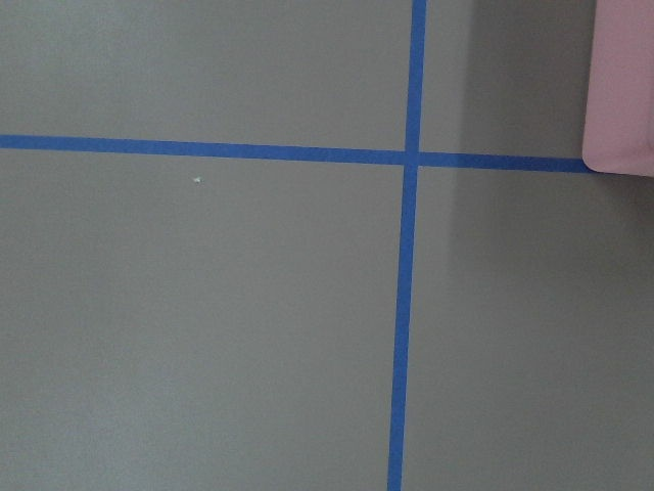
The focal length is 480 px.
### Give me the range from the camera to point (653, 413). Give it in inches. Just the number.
13.1

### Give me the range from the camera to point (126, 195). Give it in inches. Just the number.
13.4

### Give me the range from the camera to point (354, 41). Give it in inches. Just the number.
13.1

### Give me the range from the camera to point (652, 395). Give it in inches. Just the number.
13.1

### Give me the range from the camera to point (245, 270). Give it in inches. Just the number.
13.4

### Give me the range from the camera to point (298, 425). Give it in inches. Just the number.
13.5

